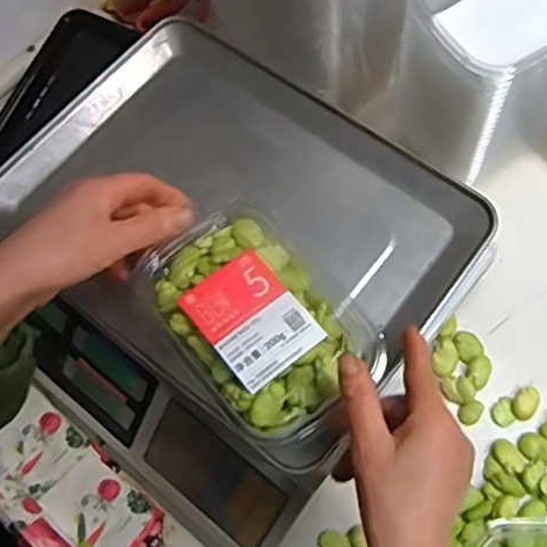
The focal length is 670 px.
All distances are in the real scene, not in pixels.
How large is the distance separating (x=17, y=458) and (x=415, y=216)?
1.223 ft

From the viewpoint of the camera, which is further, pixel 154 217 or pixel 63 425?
pixel 63 425

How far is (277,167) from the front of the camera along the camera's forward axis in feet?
1.720

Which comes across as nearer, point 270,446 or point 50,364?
point 270,446

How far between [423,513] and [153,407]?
23.3cm

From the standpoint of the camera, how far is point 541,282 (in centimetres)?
58.1

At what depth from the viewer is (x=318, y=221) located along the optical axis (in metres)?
0.501

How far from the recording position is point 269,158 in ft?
1.735

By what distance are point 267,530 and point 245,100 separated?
33.0 centimetres

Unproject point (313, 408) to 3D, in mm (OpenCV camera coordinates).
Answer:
(25, 83, 414)

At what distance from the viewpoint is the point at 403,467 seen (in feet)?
1.173

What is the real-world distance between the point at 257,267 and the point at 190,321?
57mm

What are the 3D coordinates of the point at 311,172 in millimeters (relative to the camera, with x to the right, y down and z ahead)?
(29, -78, 516)

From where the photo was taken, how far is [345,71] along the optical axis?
602 millimetres

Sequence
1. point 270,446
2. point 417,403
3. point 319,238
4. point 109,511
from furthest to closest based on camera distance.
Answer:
point 109,511 > point 319,238 > point 270,446 > point 417,403

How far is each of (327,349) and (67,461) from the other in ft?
0.850

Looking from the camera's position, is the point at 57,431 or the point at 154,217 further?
the point at 57,431

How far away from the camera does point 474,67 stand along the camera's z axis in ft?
1.508

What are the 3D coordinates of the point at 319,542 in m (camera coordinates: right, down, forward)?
(0.035, 0.205, 0.518)

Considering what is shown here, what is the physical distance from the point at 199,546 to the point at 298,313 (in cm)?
22.1

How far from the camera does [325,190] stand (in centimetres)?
50.9

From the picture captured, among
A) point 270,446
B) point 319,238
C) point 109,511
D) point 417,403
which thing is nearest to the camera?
point 417,403

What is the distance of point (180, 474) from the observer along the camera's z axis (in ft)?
1.689
